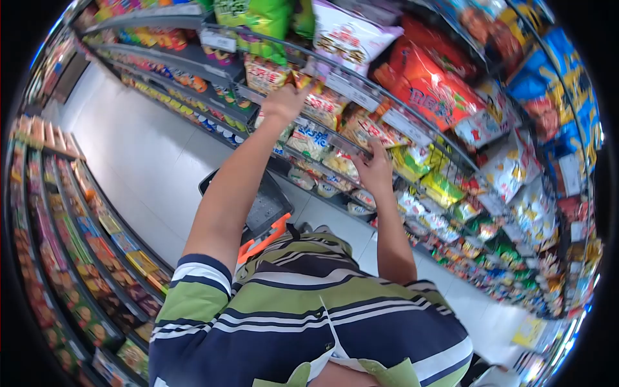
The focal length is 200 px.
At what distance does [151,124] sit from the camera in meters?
1.539

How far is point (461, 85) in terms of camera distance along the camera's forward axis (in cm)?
20.8

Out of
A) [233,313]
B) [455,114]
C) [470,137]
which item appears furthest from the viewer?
[470,137]

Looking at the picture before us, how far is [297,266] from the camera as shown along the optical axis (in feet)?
1.236

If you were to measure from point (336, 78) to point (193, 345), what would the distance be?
16.57 inches

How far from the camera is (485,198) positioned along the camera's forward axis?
33.0 centimetres

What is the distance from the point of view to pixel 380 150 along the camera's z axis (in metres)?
0.463

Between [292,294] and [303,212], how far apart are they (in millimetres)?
1286

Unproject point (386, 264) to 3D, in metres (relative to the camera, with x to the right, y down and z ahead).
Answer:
(0.186, 0.166, 0.426)

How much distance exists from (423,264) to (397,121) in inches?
71.14

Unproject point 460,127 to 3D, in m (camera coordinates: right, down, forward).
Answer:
(0.349, -0.155, 0.339)

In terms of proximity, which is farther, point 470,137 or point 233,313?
point 470,137

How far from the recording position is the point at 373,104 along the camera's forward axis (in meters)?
0.310

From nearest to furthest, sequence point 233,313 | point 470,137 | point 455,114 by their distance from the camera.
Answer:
point 233,313
point 455,114
point 470,137

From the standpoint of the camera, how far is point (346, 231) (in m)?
1.811

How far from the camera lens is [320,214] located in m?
1.586

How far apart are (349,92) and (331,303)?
0.340m

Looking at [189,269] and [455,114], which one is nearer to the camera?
[189,269]

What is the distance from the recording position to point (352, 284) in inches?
11.21

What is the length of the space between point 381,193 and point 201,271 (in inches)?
15.22

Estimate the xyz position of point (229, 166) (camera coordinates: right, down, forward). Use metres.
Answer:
(-0.135, -0.048, 0.316)

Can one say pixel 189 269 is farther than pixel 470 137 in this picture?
No

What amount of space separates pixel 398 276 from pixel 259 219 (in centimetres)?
123.3
